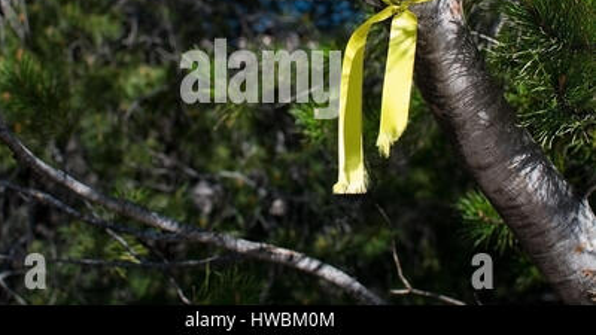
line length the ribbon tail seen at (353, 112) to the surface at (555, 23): 0.7 feet
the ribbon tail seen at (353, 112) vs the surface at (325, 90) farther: the surface at (325, 90)
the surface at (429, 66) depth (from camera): 4.5 feet
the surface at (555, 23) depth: 4.5 feet
